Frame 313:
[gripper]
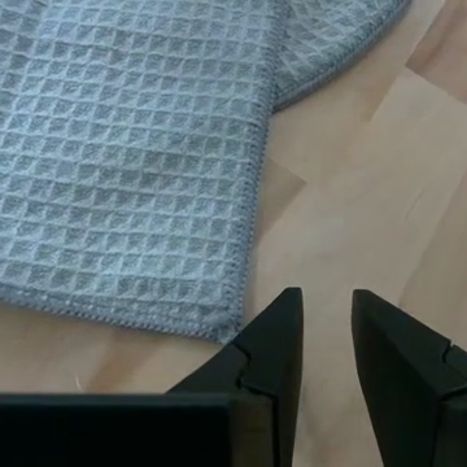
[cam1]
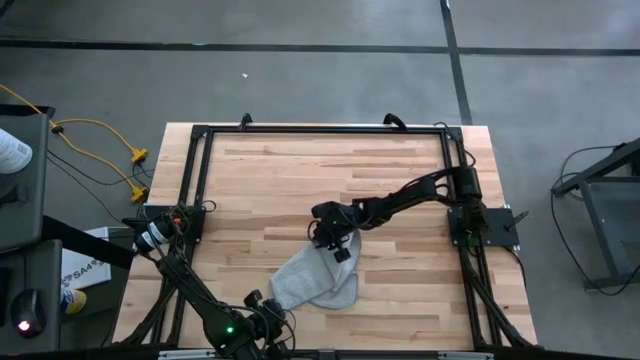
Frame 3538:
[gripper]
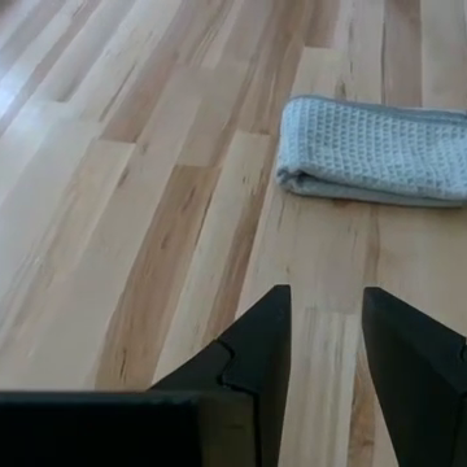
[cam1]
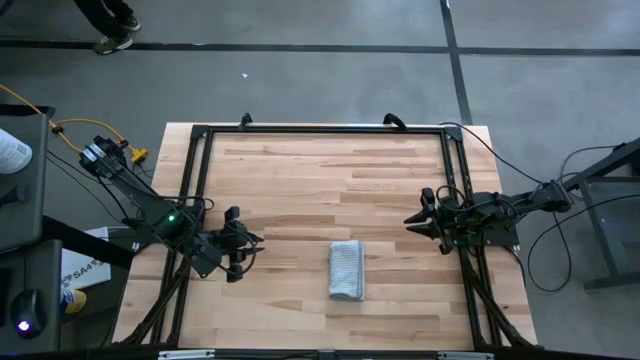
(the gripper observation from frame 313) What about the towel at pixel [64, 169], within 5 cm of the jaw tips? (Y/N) N.
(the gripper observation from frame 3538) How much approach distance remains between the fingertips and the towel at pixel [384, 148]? 31.8 cm.
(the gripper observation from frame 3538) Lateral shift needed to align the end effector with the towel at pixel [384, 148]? Right 8.3 cm.
